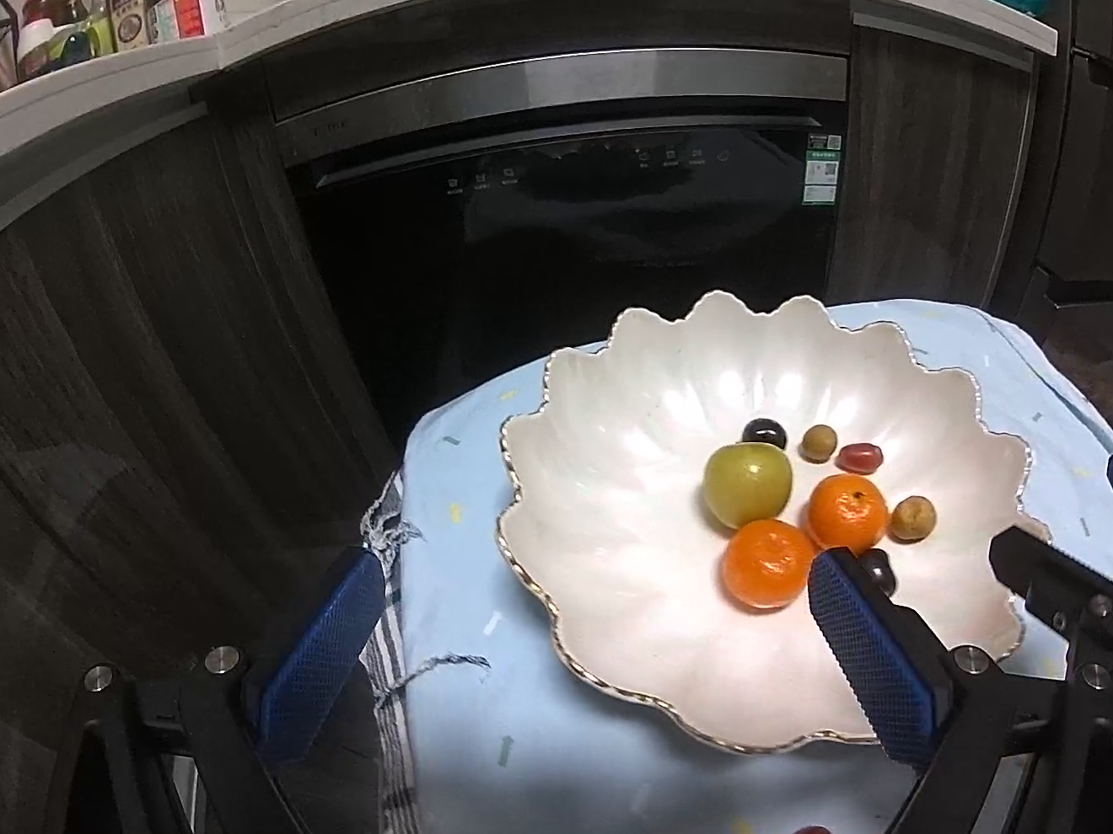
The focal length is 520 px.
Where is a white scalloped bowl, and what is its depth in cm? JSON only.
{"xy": [609, 531], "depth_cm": 27.0}
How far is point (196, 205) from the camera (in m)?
0.327
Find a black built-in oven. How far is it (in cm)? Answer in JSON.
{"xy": [486, 216], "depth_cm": 48.8}
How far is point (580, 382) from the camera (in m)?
0.297
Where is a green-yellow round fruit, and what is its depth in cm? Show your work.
Pixel: (750, 478)
Opposite edges: (703, 493), (792, 473)
Size in the image = sqrt((792 - 703)^2 + (493 - 473)^2) = 91 px
True size: about 4.7 cm
Depth = focal length * true size / size in the image = 520 * 4.7 / 91 = 26.9 cm
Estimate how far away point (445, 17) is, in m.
0.347
